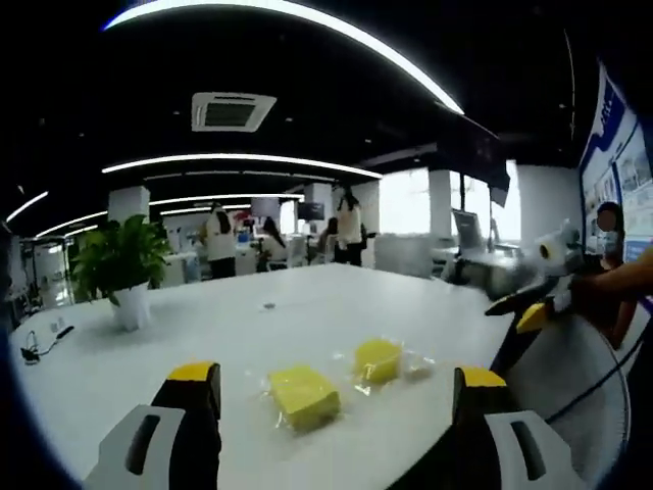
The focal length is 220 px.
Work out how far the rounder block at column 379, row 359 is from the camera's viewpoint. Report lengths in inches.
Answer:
The depth is 12.1in.
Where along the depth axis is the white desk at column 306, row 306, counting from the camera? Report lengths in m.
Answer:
0.656m.
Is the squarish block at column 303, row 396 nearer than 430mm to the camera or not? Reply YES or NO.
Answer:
YES.
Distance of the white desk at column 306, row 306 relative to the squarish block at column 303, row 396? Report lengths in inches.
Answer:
17.1in
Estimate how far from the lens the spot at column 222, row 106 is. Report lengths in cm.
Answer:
That's 158.4cm.
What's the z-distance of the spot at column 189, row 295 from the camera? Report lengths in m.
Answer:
0.746m, roughly.
